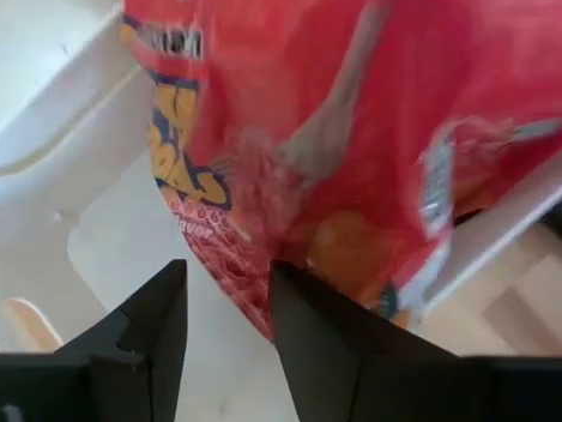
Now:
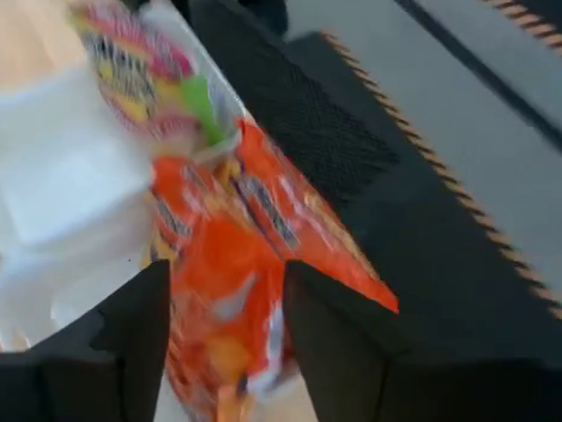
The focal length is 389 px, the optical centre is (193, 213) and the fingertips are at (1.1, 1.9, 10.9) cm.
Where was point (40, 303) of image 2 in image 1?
[47, 243]
